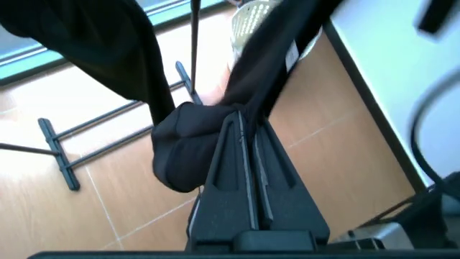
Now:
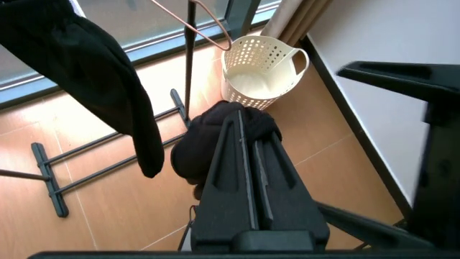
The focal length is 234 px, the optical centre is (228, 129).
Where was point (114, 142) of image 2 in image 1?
[122, 115]
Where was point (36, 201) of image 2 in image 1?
[47, 175]
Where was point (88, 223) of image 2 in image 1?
[100, 196]
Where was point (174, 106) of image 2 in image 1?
[180, 79]
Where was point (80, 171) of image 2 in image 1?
[88, 146]
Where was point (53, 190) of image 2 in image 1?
[63, 164]
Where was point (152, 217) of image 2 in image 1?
[162, 190]
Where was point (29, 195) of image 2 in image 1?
[40, 169]
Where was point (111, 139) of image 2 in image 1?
[119, 113]
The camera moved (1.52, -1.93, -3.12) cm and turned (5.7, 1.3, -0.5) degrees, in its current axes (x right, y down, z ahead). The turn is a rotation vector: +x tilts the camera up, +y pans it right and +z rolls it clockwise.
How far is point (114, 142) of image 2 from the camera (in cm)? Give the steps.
In image 1: (122, 115)
Lens distortion: small
Corrected for the turn = (122, 115) rotated by (-5.7, -1.3, 0.5) degrees = (116, 137)
Parallax in y = 137 - 142 = -5 px, too small to triangulate
Estimated depth ~ 132.3 cm
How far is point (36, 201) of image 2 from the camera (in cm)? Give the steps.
In image 1: (47, 175)
Lens distortion: small
Corrected for the turn = (47, 175) rotated by (-5.7, -1.3, 0.5) degrees = (33, 199)
Parallax in x = 33 - 36 = -3 px, too small to triangulate
Estimated depth ~ 117.6 cm
